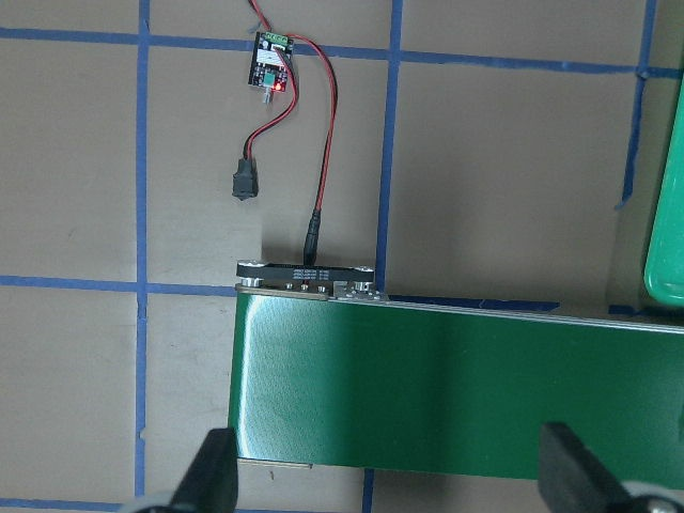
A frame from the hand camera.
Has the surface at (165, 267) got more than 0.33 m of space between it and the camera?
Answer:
yes
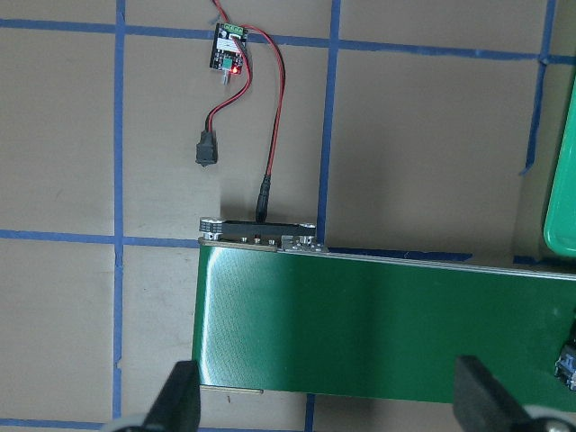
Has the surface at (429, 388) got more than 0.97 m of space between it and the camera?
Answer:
no
